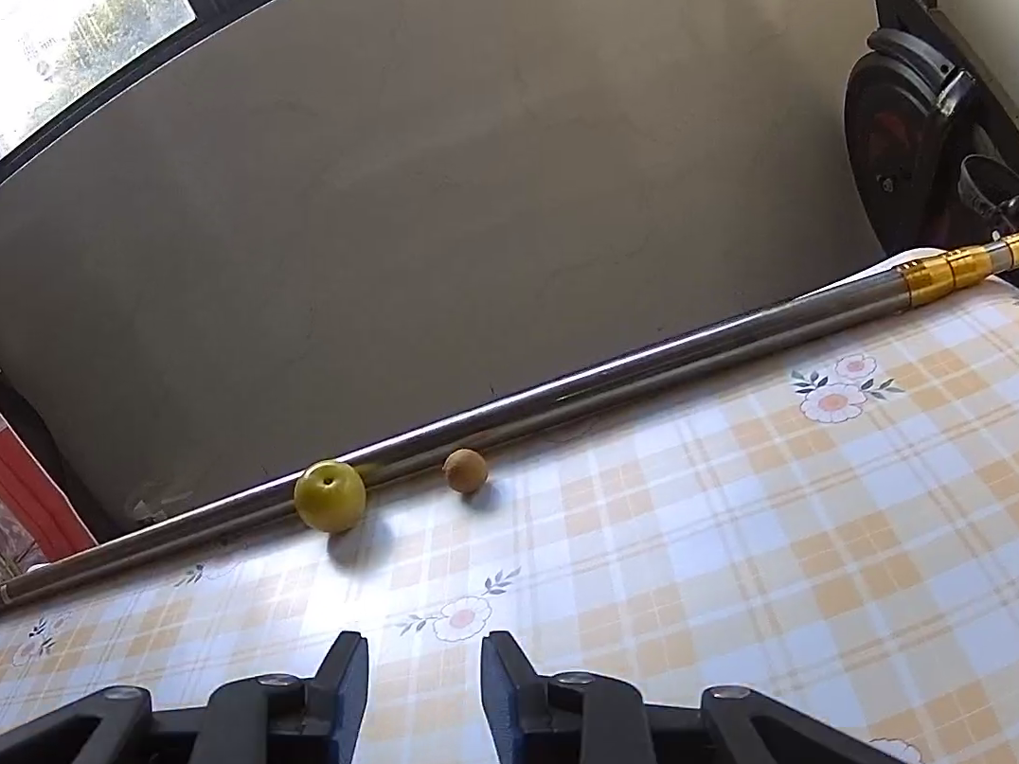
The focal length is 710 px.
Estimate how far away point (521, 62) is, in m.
1.156
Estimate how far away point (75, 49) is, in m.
1.303
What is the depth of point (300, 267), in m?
1.427
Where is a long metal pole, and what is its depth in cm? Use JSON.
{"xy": [787, 325], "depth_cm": 39.9}
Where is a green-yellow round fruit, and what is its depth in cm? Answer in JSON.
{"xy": [329, 491], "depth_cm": 44.8}
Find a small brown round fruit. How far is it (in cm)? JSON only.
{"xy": [466, 470], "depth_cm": 43.2}
